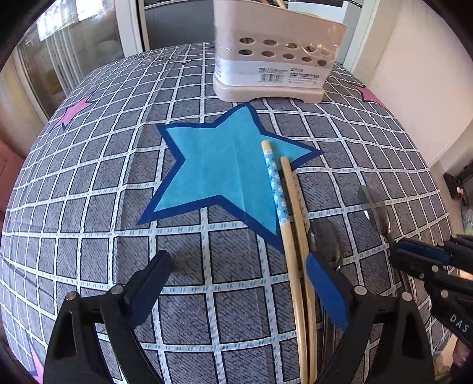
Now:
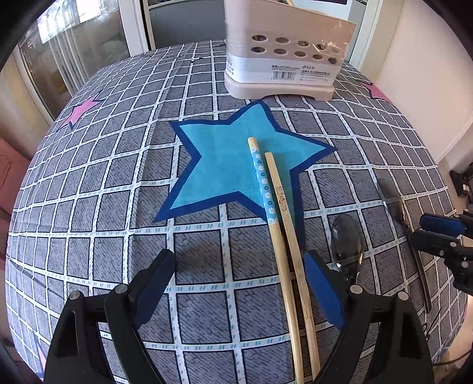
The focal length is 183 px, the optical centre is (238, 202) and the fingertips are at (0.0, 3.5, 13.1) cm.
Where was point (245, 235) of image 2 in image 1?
[225, 239]
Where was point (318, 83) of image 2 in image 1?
[307, 85]
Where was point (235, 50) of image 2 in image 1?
[223, 52]
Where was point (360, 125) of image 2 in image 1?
[350, 127]
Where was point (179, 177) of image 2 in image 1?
[163, 180]
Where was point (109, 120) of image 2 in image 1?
[99, 122]
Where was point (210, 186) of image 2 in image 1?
[193, 189]
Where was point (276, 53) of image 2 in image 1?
[263, 55]
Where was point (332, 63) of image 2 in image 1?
[322, 65]
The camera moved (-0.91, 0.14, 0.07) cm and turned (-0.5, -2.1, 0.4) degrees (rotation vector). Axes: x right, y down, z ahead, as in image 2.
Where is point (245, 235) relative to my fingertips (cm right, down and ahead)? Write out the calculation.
Match in image 1: (225, 239)
Lens distortion: small
Without the rotation = (225, 239) rotated by (0.5, 2.1, -0.4) degrees = (232, 237)
Disparity in x = 232 - 245 = -13 px
Pixels from centre = 232 - 238 = -6 px
Depth = (focal length · move right - pixels from centre · move ahead) / disparity = (183 · (-0.91) - (-6) · 0.07) / (-13) = (-166.53 - (-0.42)) / (-13) = -166.11 / (-13) = 12.8 cm
Right of the camera = (x - centre x) · depth / focal length = (245 - 238) · 12.8 / 183 = 0.5 cm
Down from the camera = (y - centre y) · depth / focal length = (235 - 202) · 12.8 / 183 = 2.3 cm
Offset = (right, down, depth) - fingertips = (0.5, 2.3, 12.8) - (0.0, 3.5, 13.1) = (0.5, -1.2, -0.3) cm
Is that point where the fingertips would close? maybe
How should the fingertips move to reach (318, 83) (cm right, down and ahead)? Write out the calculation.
Match in image 1: (307, 85)
Lens distortion: too large to triangulate
Depth by eye ≈ 18.5 cm
Right of the camera ≈ 10.5 cm
Down from the camera ≈ -15.6 cm
Offset = (right, down, depth) - fingertips = (10.5, -15.6, 18.5) - (0.0, 3.5, 13.1) = (10.5, -19.1, 5.4) cm
Is that point where the fingertips would close? no
